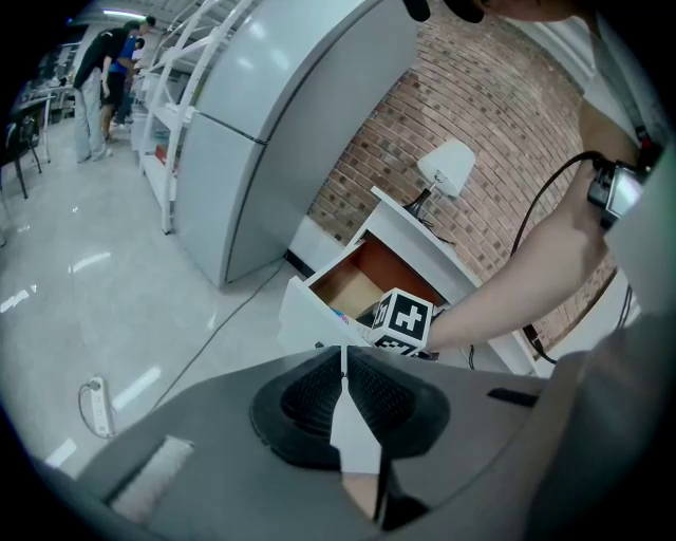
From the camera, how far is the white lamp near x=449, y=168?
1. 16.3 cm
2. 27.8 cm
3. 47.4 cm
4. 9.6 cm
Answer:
3
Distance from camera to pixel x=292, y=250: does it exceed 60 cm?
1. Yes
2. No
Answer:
1
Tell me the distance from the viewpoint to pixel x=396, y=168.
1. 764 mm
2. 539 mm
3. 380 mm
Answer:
1
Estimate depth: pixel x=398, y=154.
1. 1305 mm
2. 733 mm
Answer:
2
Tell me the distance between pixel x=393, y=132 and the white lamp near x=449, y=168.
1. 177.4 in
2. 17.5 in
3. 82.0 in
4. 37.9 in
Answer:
2
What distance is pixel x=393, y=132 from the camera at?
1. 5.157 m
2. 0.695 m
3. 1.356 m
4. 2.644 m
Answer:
2
